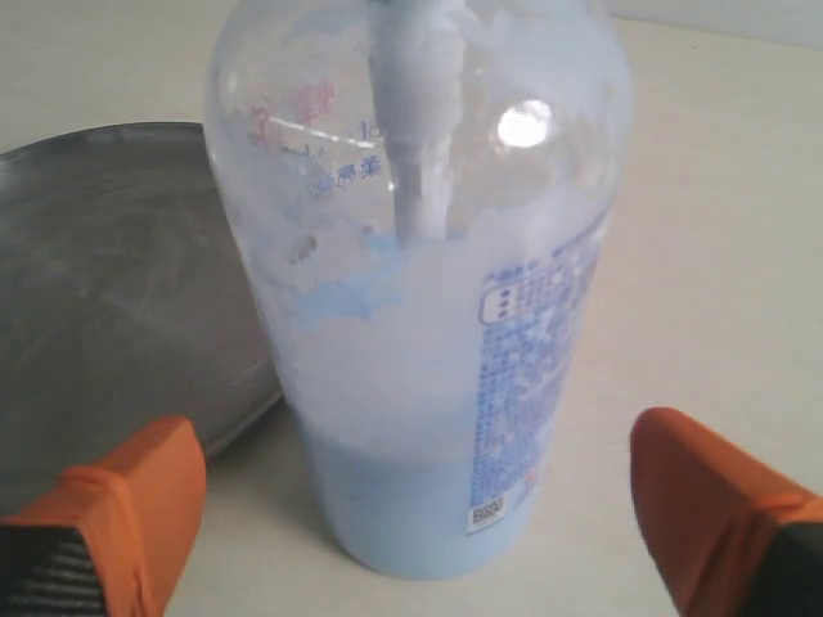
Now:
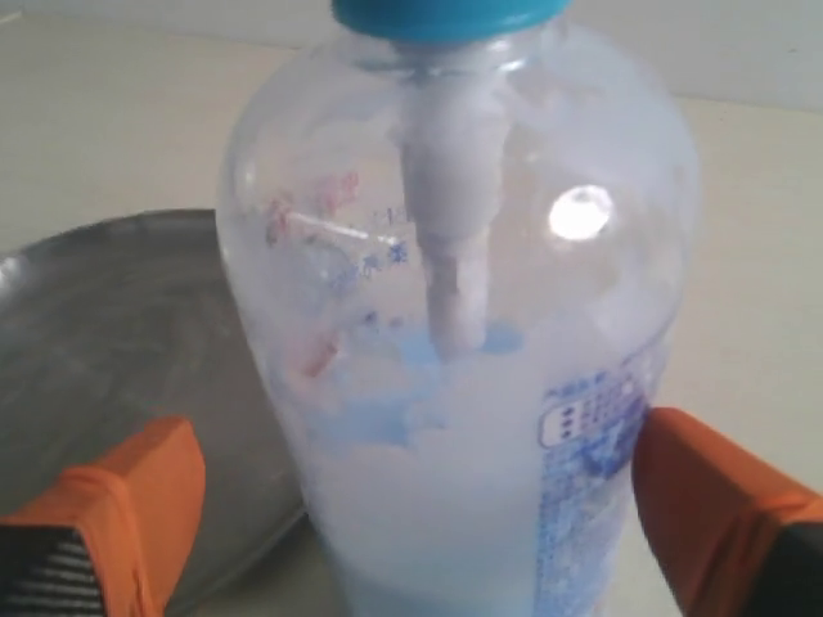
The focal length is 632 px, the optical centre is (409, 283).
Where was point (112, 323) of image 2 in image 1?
[92, 229]
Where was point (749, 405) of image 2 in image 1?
[686, 318]
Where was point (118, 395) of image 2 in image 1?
[100, 296]
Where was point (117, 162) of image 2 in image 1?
[93, 73]
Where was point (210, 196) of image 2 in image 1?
[189, 107]
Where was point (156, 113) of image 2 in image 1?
[132, 25]
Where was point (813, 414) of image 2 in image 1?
[743, 327]
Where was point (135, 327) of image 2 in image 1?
[115, 234]
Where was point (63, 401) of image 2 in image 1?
[46, 300]
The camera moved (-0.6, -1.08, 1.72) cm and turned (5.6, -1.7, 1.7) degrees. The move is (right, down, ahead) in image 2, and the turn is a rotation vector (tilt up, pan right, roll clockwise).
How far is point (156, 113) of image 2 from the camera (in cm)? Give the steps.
In image 1: (132, 25)
Lens distortion: small
With the camera's turn undone = (132, 25) rotated by (-5.6, 1.7, -1.7) degrees = (157, 105)
Parallax in y = 105 - 113 = -8 px, too small to triangulate
Estimated depth: about 53.8 cm
